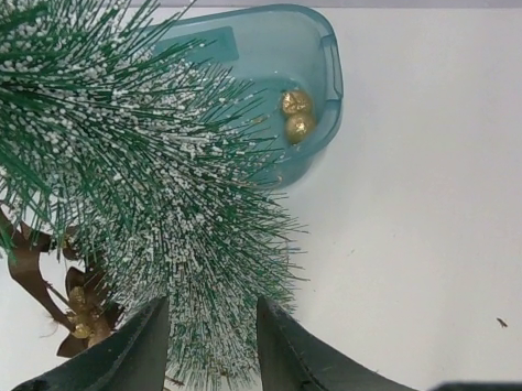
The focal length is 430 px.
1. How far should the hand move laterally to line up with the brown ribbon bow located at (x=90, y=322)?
left: 6.7 centimeters
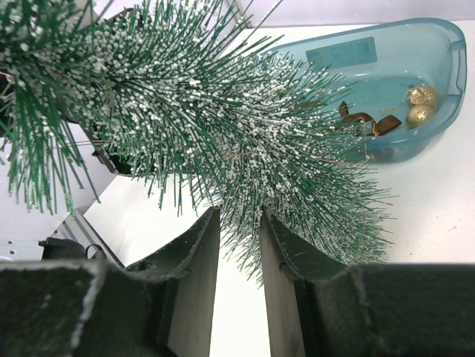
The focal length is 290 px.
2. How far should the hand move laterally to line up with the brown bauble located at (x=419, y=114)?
right: 25.8 centimeters
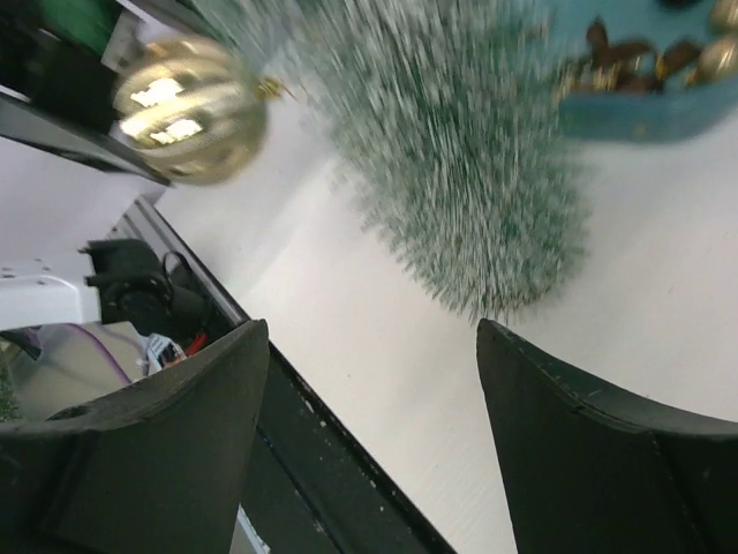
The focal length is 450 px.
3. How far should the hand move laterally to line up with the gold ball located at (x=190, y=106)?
left: 8.6 centimeters
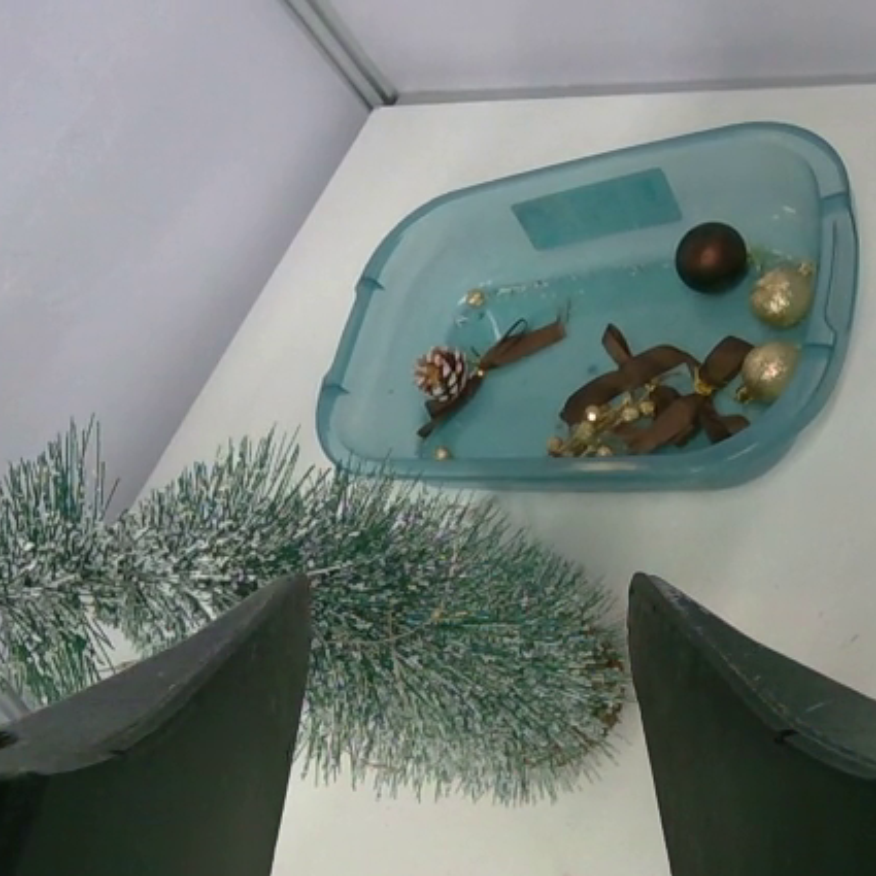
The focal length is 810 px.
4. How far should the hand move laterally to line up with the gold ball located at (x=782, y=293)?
right: 19.8 centimeters
